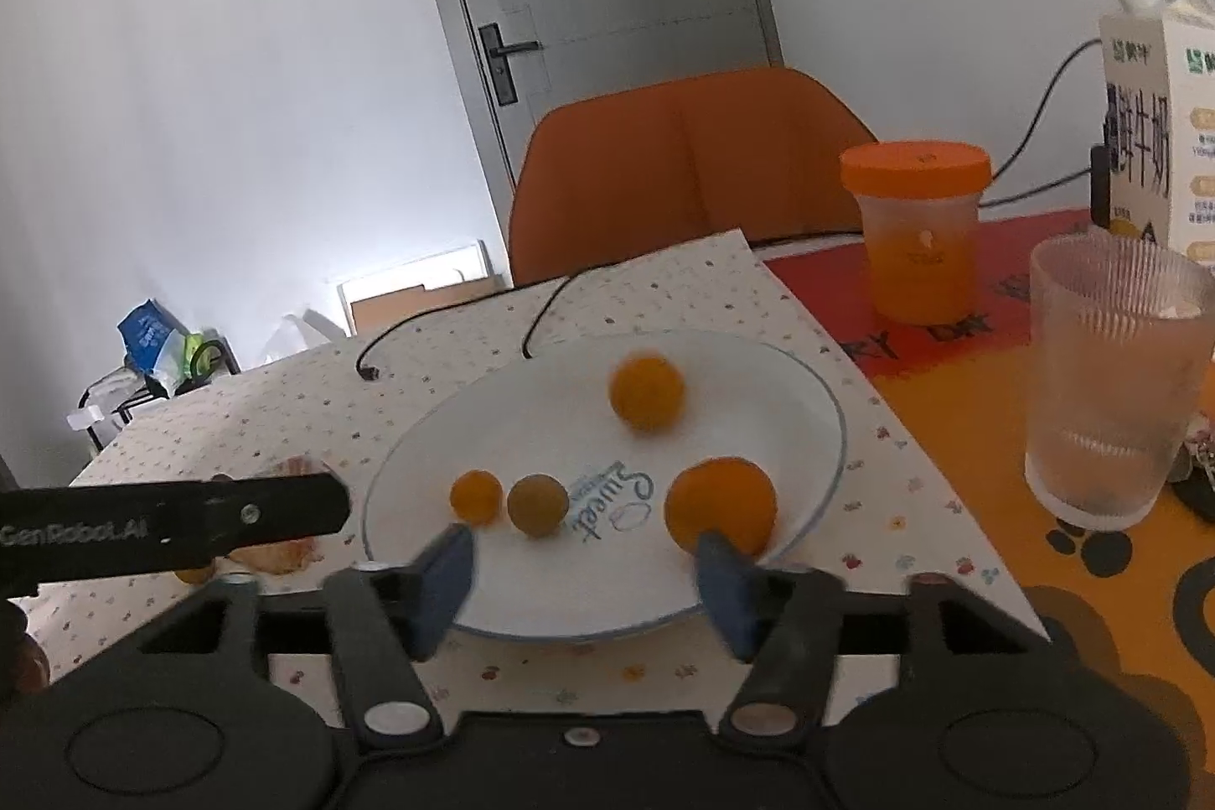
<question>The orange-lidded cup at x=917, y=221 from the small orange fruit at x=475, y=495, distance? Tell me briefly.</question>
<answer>Best guess: 11.5 inches.</answer>
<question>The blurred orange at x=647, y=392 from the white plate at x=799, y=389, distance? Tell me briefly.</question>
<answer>Best guess: 2.9 inches.</answer>
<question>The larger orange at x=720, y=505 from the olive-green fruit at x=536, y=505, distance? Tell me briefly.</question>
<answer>Best guess: 3.3 inches.</answer>
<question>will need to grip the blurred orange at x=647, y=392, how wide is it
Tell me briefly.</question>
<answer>Somewhere near 1.6 inches.</answer>
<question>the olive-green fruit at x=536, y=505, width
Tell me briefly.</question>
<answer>That'd be about 1.0 inches.</answer>
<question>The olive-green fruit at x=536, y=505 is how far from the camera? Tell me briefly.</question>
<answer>Roughly 10.2 inches.</answer>
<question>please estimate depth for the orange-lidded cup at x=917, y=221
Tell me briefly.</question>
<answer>It's 12.8 inches away.</answer>
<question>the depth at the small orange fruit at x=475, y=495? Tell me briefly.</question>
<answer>The small orange fruit at x=475, y=495 sits about 11.0 inches away.</answer>
